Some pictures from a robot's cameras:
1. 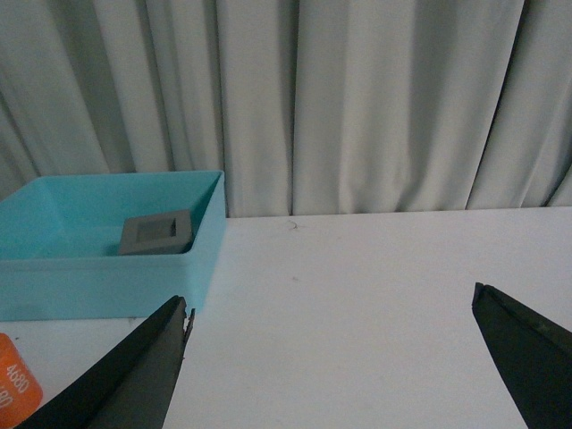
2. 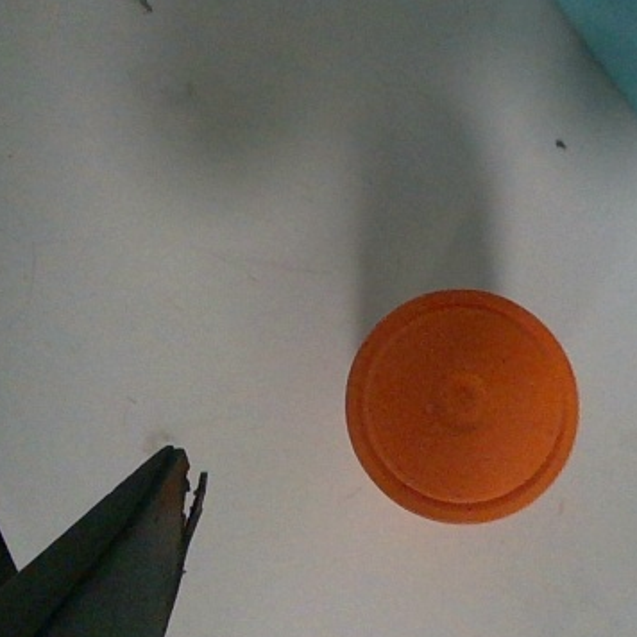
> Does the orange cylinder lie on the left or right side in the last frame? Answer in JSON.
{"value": "right"}
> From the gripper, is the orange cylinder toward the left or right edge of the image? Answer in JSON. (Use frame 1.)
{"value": "left"}
